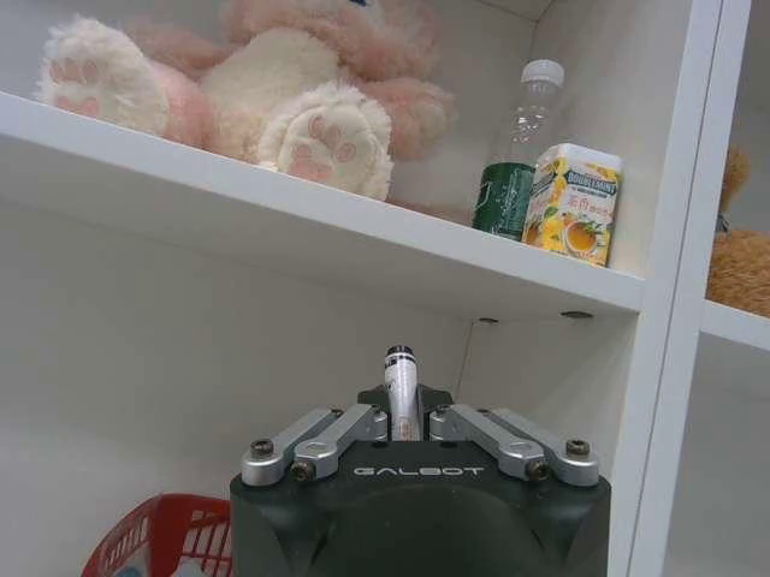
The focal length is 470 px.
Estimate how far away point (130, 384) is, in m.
0.415
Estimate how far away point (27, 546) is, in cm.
39.2
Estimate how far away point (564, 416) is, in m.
0.283
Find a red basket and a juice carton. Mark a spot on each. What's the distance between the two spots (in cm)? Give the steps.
Red basket: pixel (181, 528), depth ≈ 39.1 cm
Juice carton: pixel (575, 186), depth ≈ 27.8 cm
Offset in the image plane ≈ 38.4 cm
Depth offset = 39.1 − 27.8 = 11.3 cm
Distance = √(offset in the image plane² + depth offset²) = √(38.4² + 11.3²) = 40.0 cm
